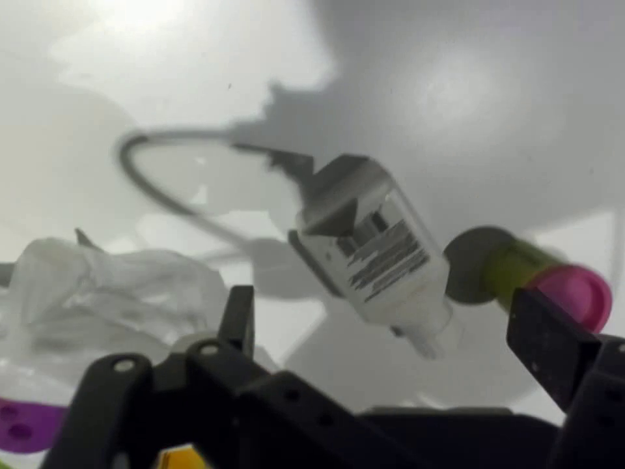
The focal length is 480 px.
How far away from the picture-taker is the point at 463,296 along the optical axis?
0.311 meters

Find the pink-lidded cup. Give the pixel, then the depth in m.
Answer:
[575, 296], 0.266 m

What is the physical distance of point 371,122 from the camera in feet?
0.848

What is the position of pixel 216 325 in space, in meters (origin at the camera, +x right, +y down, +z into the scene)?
(-0.057, 0.054, 0.281)

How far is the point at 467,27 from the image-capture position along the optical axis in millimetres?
246

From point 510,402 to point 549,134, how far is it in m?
0.196

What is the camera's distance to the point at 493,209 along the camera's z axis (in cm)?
28.9

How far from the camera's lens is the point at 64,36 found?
222 millimetres

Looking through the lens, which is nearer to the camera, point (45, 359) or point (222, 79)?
point (45, 359)

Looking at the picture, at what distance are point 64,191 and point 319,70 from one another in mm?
149

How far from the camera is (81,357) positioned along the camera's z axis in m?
0.212

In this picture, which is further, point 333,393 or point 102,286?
point 333,393

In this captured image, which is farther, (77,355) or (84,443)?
(77,355)

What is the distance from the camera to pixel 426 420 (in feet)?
0.311

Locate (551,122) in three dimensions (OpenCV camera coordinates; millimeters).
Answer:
(133, -62, 273)

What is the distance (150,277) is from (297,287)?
0.088 m

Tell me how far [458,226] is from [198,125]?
16.1 centimetres

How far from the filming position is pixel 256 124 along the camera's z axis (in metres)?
0.251
